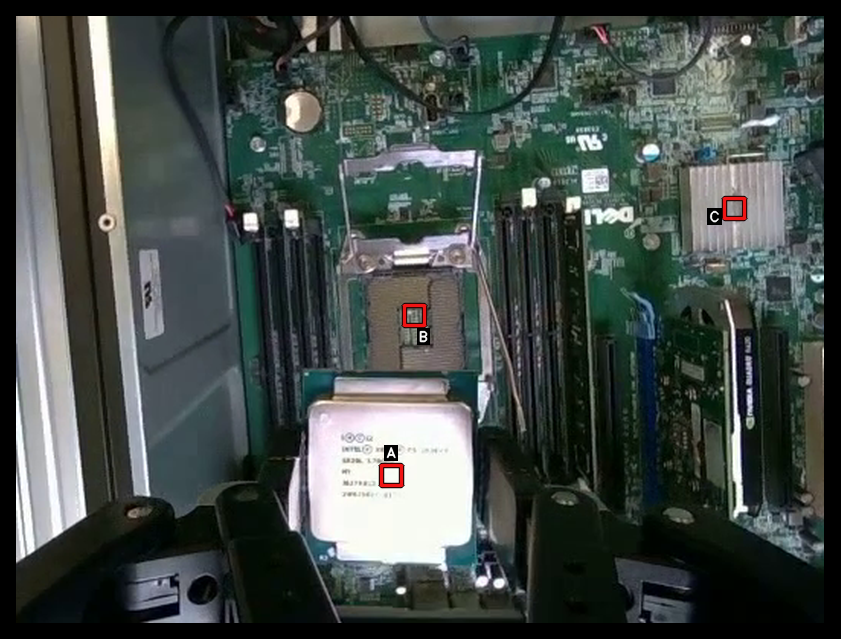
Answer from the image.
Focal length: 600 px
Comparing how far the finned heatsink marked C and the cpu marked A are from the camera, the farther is the finned heatsink.
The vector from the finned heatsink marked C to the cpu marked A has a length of 243 mm.
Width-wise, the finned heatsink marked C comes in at 47 mm.
